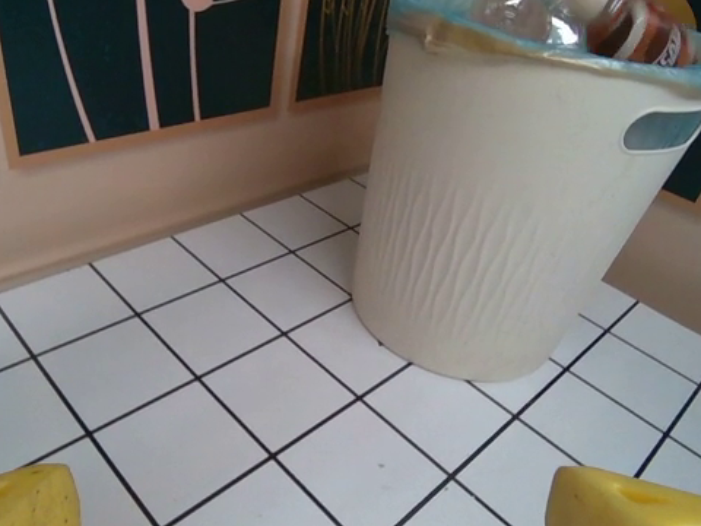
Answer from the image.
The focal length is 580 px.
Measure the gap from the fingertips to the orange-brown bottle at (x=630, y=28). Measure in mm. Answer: About 398 mm.
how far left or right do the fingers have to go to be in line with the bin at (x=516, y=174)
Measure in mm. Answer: 145 mm right.
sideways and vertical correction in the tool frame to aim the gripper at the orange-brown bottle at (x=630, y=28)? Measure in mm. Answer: 207 mm right; 56 mm up.
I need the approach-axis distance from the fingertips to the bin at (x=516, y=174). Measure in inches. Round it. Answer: About 13 in.
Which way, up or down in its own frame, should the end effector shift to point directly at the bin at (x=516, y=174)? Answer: Down.
